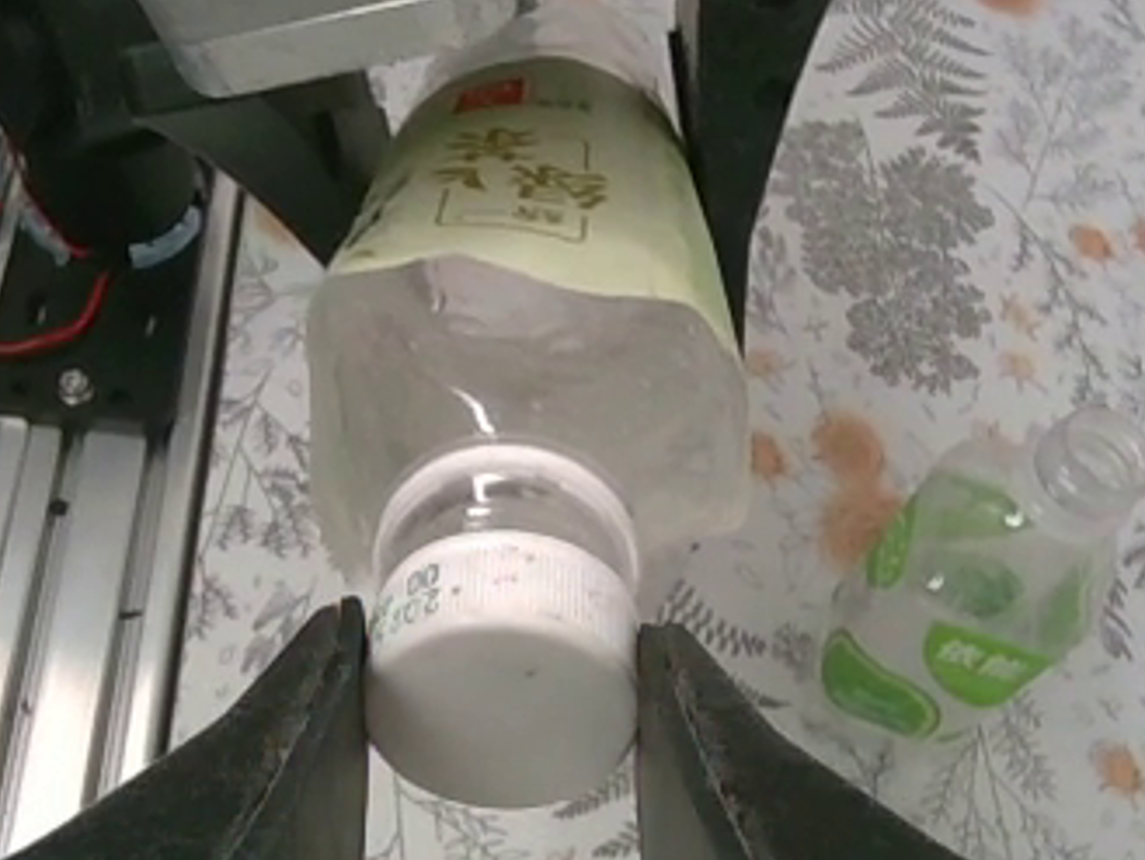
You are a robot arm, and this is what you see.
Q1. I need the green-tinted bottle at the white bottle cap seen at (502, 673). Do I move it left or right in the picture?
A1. Left.

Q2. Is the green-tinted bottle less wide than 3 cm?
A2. Nope.

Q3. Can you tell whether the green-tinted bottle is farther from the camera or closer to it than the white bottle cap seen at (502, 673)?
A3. Farther.

